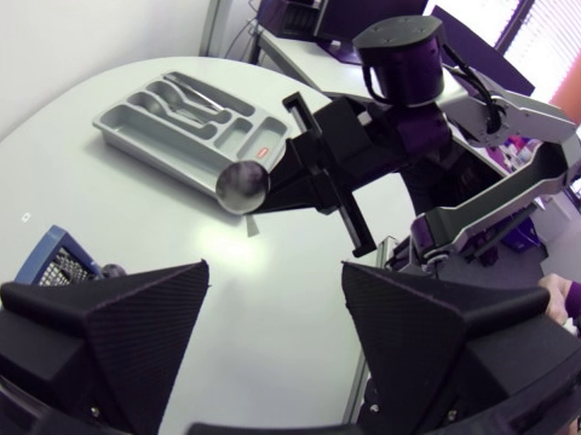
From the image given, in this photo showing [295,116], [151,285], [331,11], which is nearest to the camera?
[151,285]

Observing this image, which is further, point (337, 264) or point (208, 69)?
point (208, 69)

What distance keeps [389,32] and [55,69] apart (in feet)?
2.518

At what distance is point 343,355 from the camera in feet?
1.275

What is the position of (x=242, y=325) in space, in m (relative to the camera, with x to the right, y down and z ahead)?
(-0.067, 0.157, 0.370)

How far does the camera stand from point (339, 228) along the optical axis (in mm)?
536

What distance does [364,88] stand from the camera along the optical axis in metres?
1.037

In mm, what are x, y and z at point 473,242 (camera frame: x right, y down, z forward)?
(1442, 220, 1806)

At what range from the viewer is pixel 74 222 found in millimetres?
350

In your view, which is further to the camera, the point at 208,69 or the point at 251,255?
the point at 208,69

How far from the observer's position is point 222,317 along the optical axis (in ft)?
1.203

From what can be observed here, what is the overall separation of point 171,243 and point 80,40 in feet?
2.077

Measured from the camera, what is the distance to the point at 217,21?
2.305 ft

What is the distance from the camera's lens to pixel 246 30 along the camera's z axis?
1.266 m

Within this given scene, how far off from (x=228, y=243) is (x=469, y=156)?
6.335 feet

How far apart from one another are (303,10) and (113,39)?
0.871 meters

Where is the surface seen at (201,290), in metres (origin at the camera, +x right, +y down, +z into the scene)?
(-0.034, 0.029, 0.100)

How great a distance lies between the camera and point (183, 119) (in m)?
0.536

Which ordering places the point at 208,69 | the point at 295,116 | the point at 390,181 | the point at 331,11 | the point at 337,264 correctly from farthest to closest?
1. the point at 331,11
2. the point at 208,69
3. the point at 390,181
4. the point at 337,264
5. the point at 295,116

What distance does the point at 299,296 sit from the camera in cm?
42.6

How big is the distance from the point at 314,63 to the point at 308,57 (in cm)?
5.8

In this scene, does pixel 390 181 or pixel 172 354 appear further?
pixel 390 181

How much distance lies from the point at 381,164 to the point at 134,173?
43.4 cm
